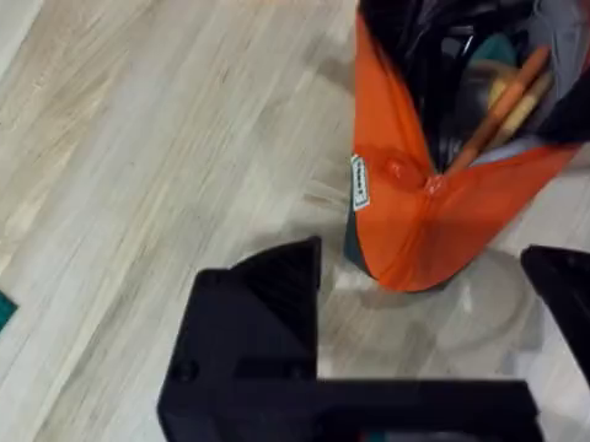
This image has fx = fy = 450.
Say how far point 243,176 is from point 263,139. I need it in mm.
Approximately 33 mm.
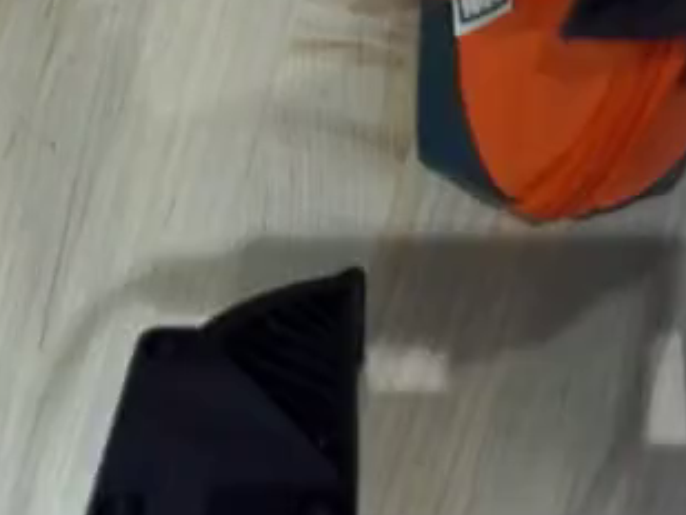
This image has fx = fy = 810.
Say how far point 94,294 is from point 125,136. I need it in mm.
Approximately 51 mm.
